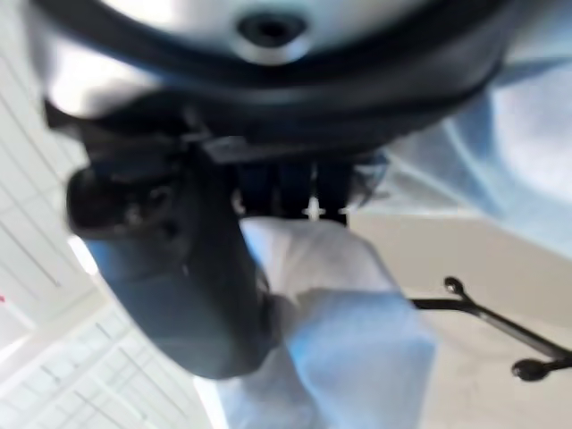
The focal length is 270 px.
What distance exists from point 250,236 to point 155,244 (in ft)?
0.15

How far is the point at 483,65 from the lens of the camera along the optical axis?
0.05 metres

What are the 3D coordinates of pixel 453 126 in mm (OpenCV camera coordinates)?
(46, -27, 74)

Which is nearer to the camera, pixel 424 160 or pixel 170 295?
pixel 170 295

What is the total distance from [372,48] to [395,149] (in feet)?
0.14

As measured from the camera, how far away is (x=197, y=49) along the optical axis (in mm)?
45

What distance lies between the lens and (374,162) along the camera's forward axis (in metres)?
0.10

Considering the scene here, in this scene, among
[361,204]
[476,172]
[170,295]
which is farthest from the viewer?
[361,204]

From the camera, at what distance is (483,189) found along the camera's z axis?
8.6cm

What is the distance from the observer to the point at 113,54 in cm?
4.3

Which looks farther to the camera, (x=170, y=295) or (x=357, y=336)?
(x=357, y=336)

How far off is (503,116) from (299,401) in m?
0.10

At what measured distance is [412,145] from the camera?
8.2cm

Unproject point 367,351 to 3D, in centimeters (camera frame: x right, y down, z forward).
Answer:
(2.7, 4.3, 9.0)

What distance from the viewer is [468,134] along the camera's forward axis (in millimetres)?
73

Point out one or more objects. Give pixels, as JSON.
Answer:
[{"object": "cloth", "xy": [340, 313]}]

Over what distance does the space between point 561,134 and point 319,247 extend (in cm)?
7.0

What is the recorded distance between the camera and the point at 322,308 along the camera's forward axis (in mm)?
88
